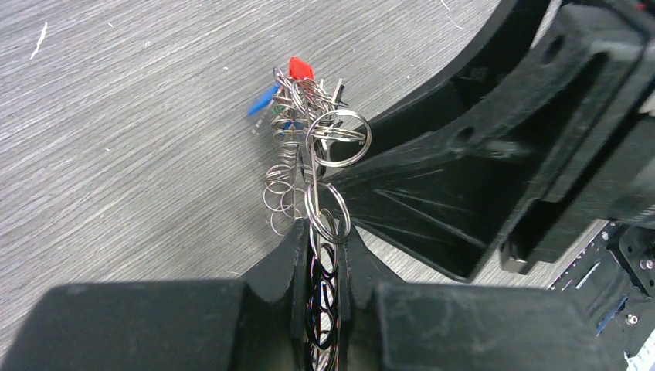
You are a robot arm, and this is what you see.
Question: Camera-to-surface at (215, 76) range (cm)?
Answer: about 23.7cm

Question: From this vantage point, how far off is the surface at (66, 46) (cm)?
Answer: about 21.3cm

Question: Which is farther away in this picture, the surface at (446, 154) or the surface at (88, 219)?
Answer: the surface at (88, 219)

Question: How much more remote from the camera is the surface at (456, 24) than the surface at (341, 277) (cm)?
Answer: about 21.8cm

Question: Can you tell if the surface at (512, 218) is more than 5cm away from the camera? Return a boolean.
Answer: true

